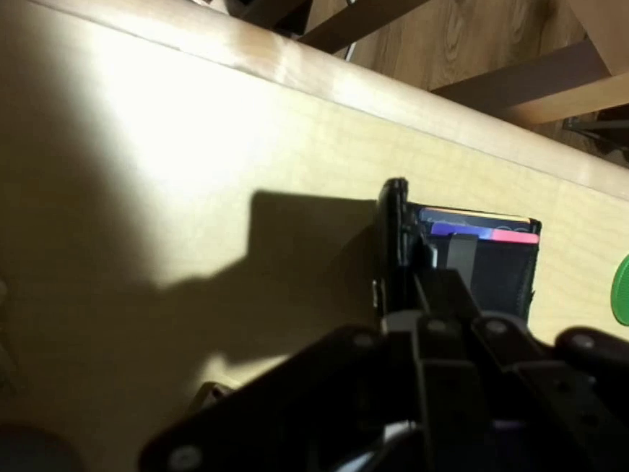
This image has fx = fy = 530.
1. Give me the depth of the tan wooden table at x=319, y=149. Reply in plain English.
The tan wooden table at x=319, y=149 sits about 26.9 cm away.
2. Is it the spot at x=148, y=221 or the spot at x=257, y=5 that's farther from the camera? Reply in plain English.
That would be the spot at x=257, y=5.
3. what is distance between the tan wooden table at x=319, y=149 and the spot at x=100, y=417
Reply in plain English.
Estimated: 16.3 cm.
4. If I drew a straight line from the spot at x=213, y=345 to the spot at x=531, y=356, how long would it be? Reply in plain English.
I'd say 18.1 cm.
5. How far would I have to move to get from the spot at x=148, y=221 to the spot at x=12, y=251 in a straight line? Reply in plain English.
Straight line: 5.3 cm.
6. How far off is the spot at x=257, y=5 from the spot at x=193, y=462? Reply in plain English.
About 40.5 cm.
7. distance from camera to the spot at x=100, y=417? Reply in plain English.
24.4 cm from the camera.
